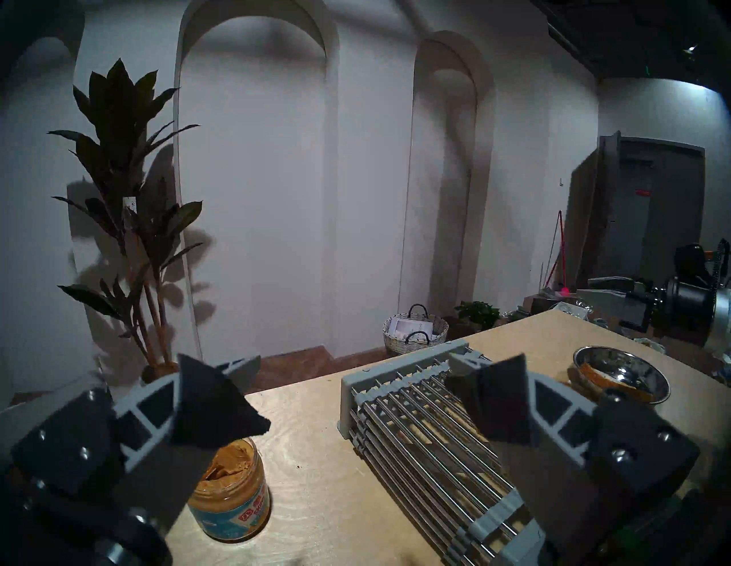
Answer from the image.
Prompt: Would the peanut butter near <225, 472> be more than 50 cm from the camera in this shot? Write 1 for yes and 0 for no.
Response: 0

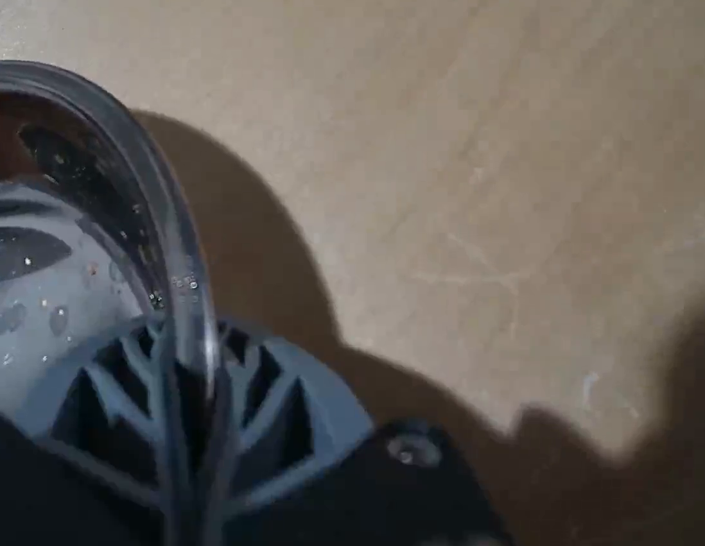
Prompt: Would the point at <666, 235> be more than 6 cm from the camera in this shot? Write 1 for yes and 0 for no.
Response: 1

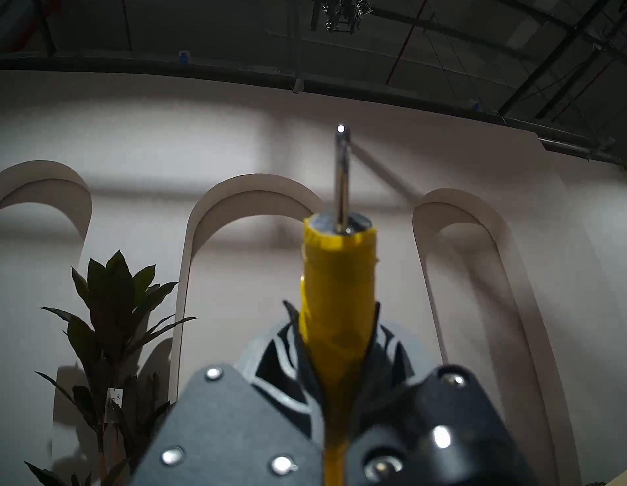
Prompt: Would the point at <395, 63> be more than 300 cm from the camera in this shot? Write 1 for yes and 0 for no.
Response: 1

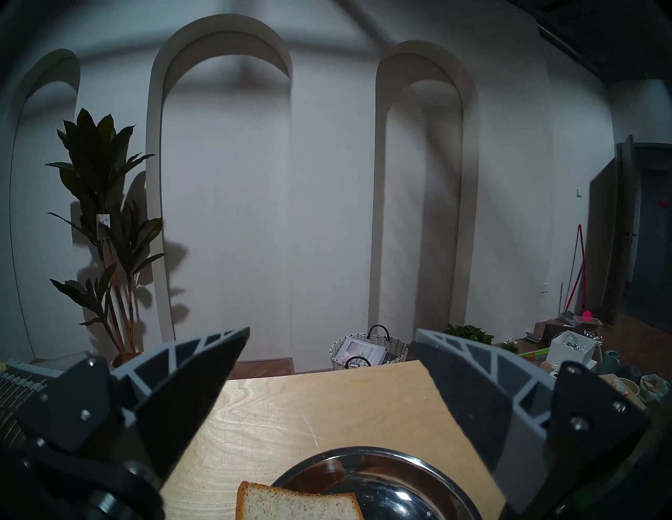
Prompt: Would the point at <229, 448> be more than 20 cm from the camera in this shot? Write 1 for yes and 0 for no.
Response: 1

